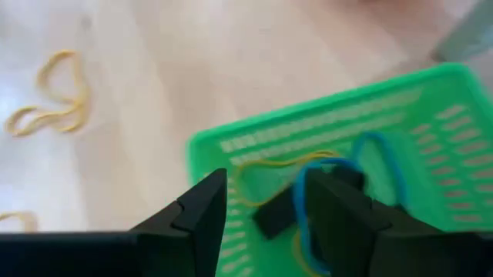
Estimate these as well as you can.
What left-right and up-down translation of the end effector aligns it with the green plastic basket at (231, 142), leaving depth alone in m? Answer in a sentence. Before approaching the green plastic basket at (231, 142), the arm must first move 0.019 m to the left and 0.000 m up.
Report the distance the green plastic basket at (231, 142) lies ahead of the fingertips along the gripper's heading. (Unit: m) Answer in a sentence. The axial distance from the jaws to the green plastic basket at (231, 142) is 0.043 m.
